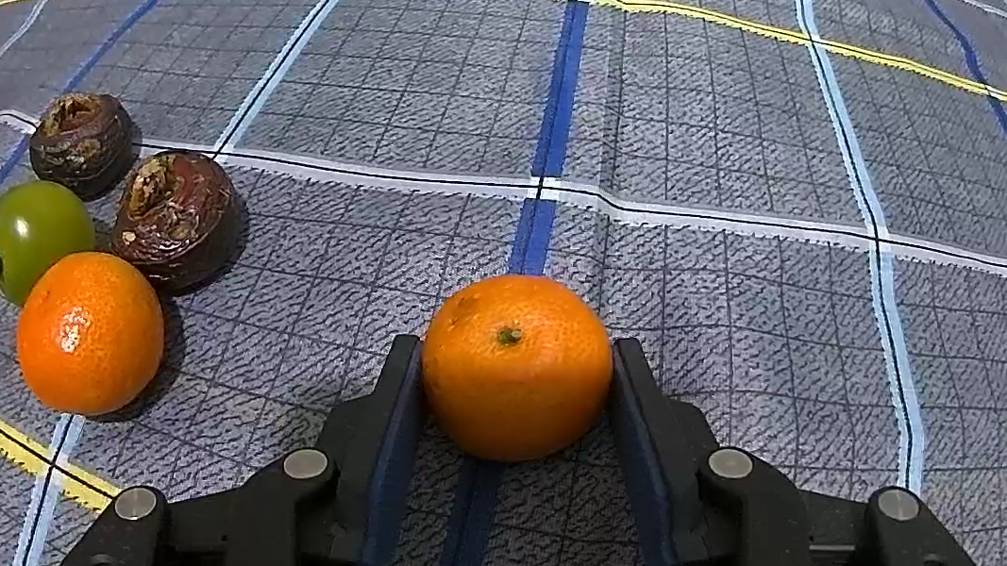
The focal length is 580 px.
[request] To shove the green tomato at pixel (35, 236) toward the middle of the image, which side of it do you press on, left or right?
[reply] Left
[request] After applying np.flipud to the image, which would appear higher, the green tomato at pixel (35, 236) or the mandarin at pixel (516, 368)?
[reply] The mandarin
[request] If a zoomed-in crop is centered on the mandarin at pixel (516, 368) and I want it on the green tomato at pixel (35, 236) instead, which way do I slide the crop, right or left?
[reply] Left
